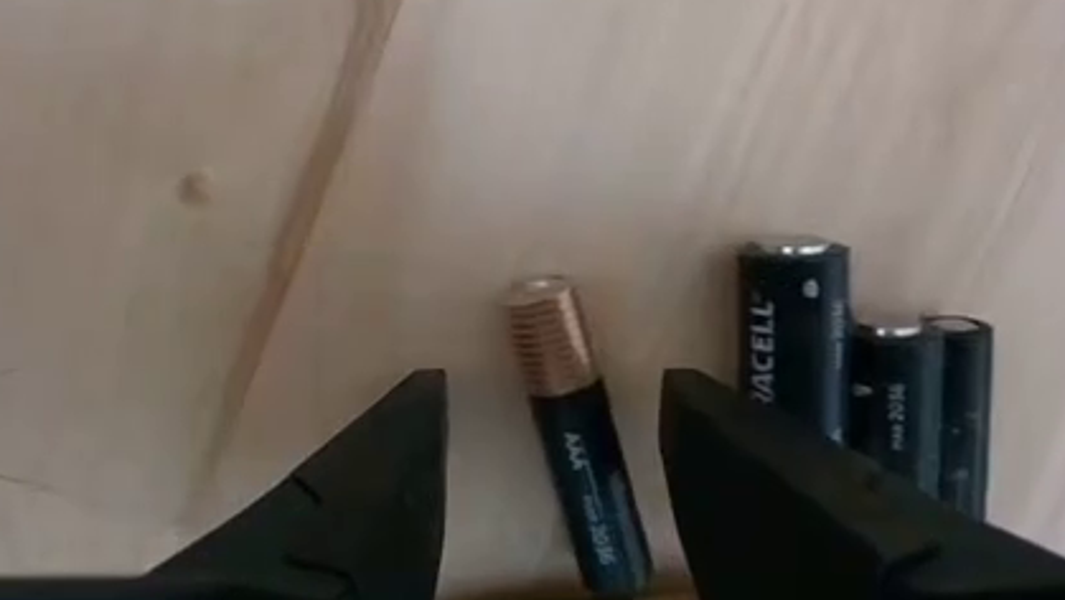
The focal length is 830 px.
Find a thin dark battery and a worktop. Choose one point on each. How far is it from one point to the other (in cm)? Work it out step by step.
Thin dark battery: at (578, 443), depth ≈ 10.6 cm
Worktop: at (115, 102), depth ≈ 9.5 cm
Offset in the image plane ≈ 6.9 cm
Depth offset = 10.6 - 9.5 = 1.1 cm
Total distance = sqrt(offset in the image plane^2 + depth offset^2) = sqrt(6.9^2 + 1.1^2) = 7.0 cm
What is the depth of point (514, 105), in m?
0.103
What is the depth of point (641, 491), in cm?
11.5
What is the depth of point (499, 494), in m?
0.111
